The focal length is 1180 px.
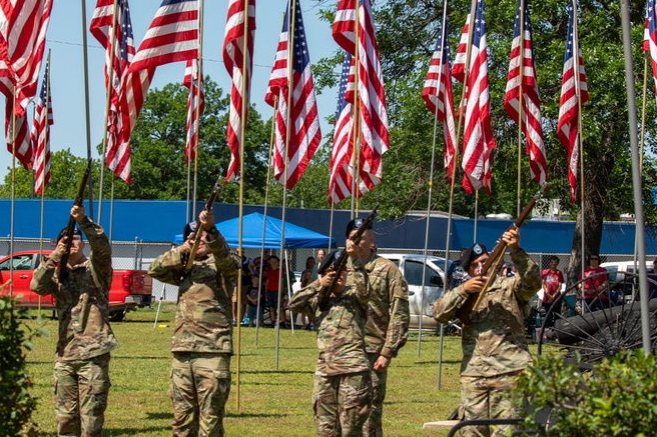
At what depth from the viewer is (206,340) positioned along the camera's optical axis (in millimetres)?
8797

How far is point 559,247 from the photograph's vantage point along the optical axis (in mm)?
43687

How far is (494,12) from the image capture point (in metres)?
26.0

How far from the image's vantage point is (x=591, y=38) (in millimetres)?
25181

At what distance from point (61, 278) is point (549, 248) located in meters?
35.7

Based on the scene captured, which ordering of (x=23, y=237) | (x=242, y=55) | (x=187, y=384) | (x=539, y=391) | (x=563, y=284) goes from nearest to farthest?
(x=539, y=391)
(x=187, y=384)
(x=242, y=55)
(x=563, y=284)
(x=23, y=237)

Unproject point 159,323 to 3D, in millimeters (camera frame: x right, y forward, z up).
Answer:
(-4135, 28917, -2576)

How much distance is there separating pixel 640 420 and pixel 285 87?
13.8 metres

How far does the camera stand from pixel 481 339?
27.7ft

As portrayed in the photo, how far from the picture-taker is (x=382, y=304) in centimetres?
965

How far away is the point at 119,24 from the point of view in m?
15.0

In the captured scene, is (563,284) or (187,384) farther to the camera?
(563,284)

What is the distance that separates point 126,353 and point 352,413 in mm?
12716

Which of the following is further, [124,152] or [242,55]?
[124,152]

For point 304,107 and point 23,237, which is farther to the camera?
point 23,237

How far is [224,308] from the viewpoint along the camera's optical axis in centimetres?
903

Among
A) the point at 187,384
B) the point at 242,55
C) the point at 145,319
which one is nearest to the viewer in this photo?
the point at 187,384

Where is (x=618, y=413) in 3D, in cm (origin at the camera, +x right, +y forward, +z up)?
(111, 457, -75)

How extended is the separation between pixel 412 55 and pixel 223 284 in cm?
2172

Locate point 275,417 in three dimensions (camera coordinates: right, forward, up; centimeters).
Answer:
(-58, 1312, -221)

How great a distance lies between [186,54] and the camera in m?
12.6

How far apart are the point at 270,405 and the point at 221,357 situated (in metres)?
5.46

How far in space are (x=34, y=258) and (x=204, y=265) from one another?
2224 centimetres
